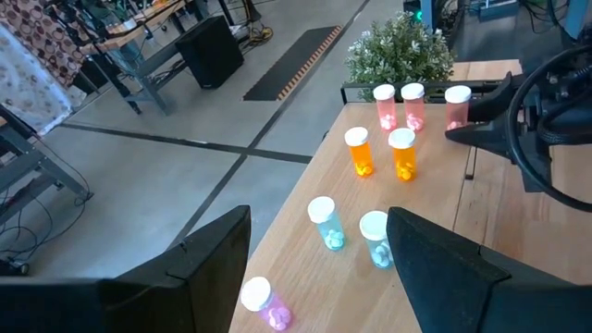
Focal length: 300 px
The straight-line distance between the gripper tips and the small pink bottle located at 457,95 is 12 inches.
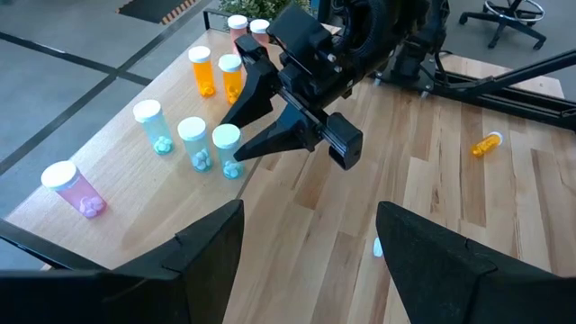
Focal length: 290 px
The straight-line distance between the gripper tips and the pink bottle located at 63,179 is 9 inches.
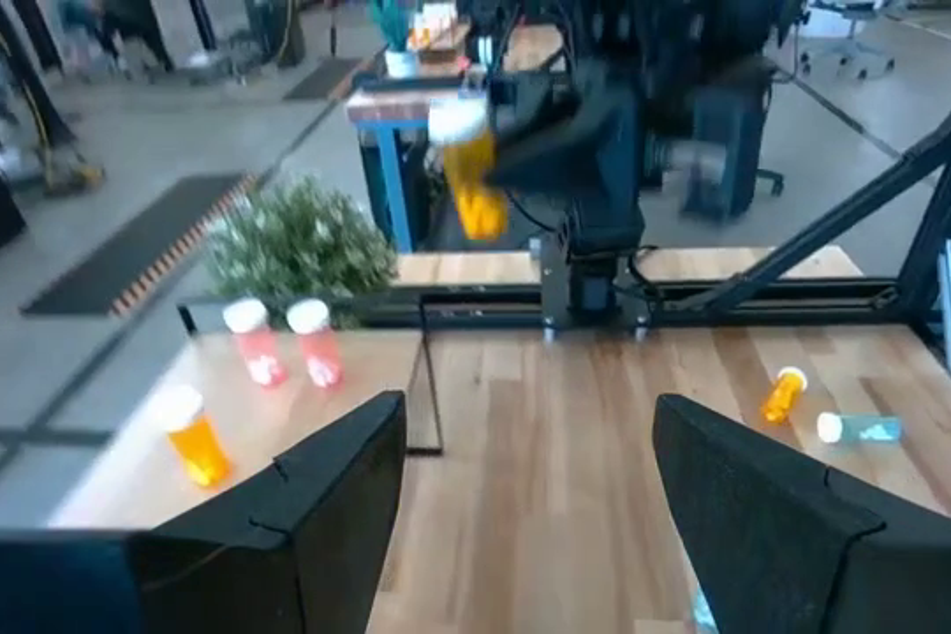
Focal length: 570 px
The straight-line distance between the gripper tips and the pink bottle located at 245,314 is 13 inches.
